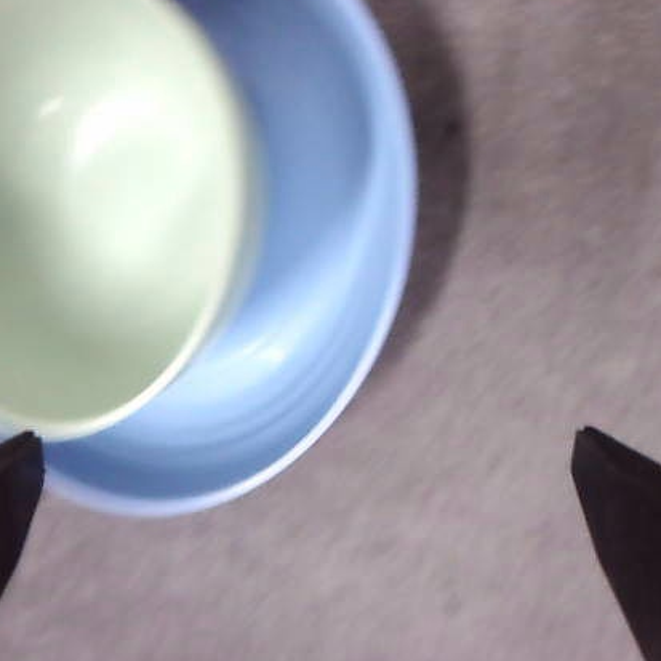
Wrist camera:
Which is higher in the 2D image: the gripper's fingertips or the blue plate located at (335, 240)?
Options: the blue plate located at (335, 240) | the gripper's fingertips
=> the blue plate located at (335, 240)
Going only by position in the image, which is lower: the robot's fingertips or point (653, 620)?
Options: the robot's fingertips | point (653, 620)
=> point (653, 620)
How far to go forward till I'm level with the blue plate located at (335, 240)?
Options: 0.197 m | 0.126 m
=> 0.126 m
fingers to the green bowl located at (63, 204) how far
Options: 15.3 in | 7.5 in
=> 7.5 in
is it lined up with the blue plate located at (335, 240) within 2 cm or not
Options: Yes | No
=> Yes
